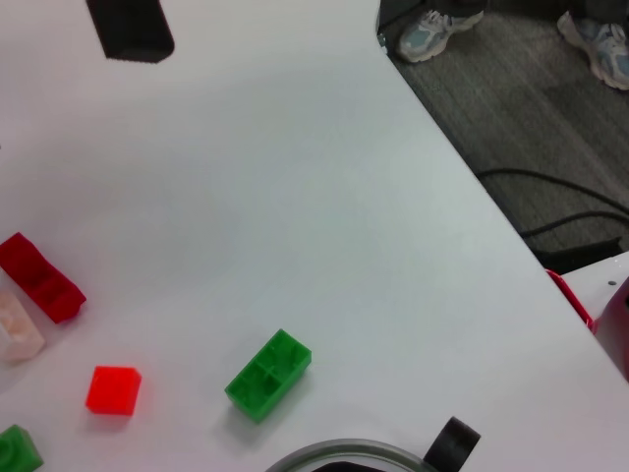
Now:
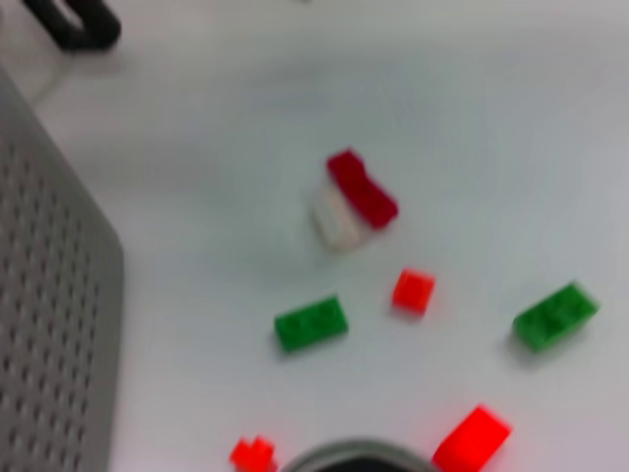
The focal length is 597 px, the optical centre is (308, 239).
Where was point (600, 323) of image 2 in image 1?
[321, 365]
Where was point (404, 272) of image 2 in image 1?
[96, 372]
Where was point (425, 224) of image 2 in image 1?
[122, 303]
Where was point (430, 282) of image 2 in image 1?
[131, 376]
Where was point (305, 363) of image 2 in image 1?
out of view
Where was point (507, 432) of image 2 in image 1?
out of view
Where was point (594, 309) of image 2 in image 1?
[307, 353]
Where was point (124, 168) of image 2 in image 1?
out of view
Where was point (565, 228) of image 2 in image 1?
[272, 270]
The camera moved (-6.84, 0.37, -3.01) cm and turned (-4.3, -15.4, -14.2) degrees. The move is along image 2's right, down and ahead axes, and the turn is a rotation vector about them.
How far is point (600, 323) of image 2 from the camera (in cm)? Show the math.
Same point in image 1: (321, 365)
Lens distortion: small
Corrected for the turn = (321, 365) rotated by (4.3, 15.4, 14.2) degrees = (456, 342)
Shift in x = 456 − 600 = -144 px
Pixels from centre = 456 − 308 = 148 px
Depth = (focal length × move right − pixels from centre × move ahead) / shift = (597 × (-6.84) − 148 × (-3.01)) / (-144) = (-4083.48 − (-445.48)) / (-144) = -3638 / (-144) = 25.3 cm
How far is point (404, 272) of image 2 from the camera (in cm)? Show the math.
Same point in image 1: (96, 372)
Lens distortion: small
Corrected for the turn = (96, 372) rotated by (4.3, 15.4, 14.2) degrees = (246, 286)
Shift in x = 246 − 404 = -158 px
Pixels from centre = 246 − 308 = -62 px
Depth = (focal length × move right − pixels from centre × move ahead) / shift = (597 × (-6.84) − (-62) × (-3.01)) / (-158) = (-4083.48 − 186.62) / (-158) = -4270.1 / (-158) = 27.0 cm
